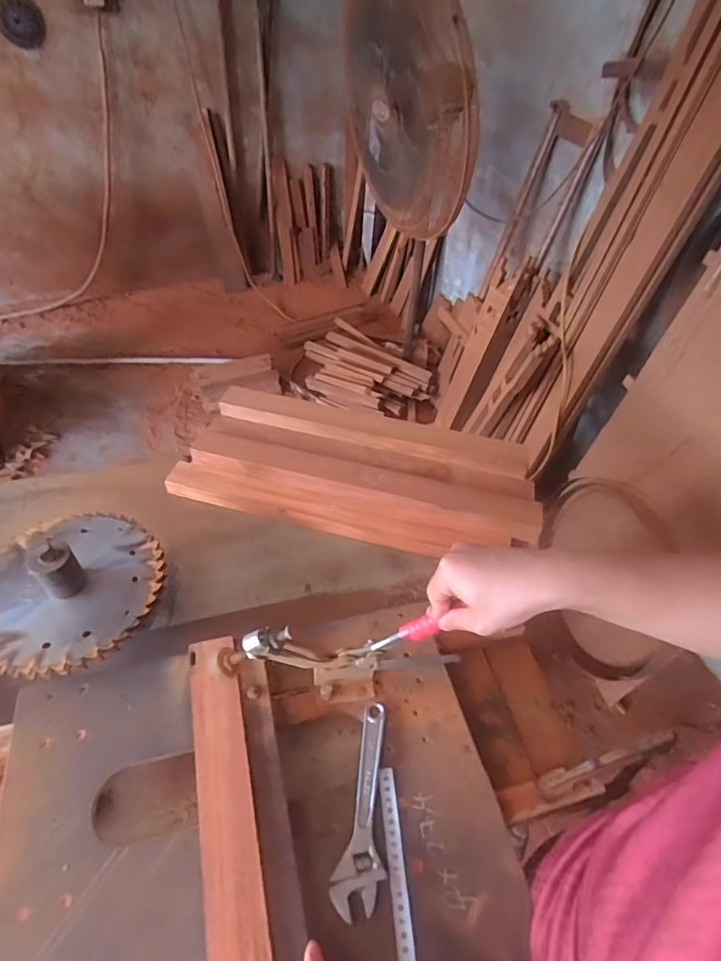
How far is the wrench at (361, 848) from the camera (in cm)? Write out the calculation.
Edges: (385, 706), (341, 918)
True size across the line of sight ≈ 22.8 cm
Size in pixels = sqrt((385 - 341)^2 + (918 - 706)^2) = 217 px
Focal length ≈ 530 px
Depth = focal length * true size / size in pixels = 530 * 22.8 / 217 = 55.7 cm
